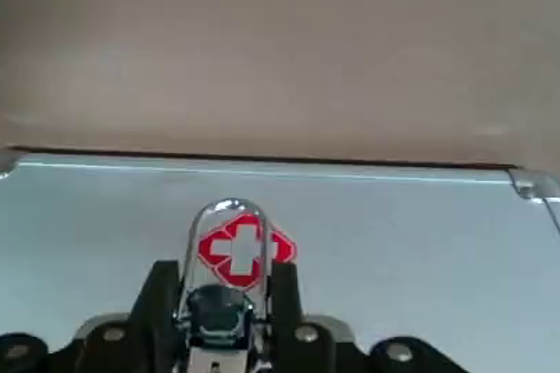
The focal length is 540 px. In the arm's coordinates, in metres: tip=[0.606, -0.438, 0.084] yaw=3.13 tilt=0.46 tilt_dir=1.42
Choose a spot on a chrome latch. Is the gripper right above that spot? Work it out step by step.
Chrome latch: pixel (213, 348)
Going straight down, the gripper lands at: (226, 291)
Gap right in the picture ≈ -0.001 m
Gap up in the picture ≈ -0.001 m
Picture right, in the arm's axes = (cos(yaw), sin(yaw)) = (cos(3.13), sin(3.13)) = (-1.000, 0.012)
Picture up, in the arm's axes = (-sin(yaw), cos(yaw)) = (-0.012, -1.000)
Move = gap right × picture right + gap up × picture up = -0.001 × (-1.000, 0.012) + (-0.001) × (-0.012, -1.000) = (0.001, 0.001) m
Target = tip + move = (0.606, -0.438) + (0.001, 0.001) = (0.607, -0.437) m
Distance to move = √(0.001² + 0.001²) = 0.001 m
Lined up (within 0.02 m)? 0.001 < 0.02, so yes
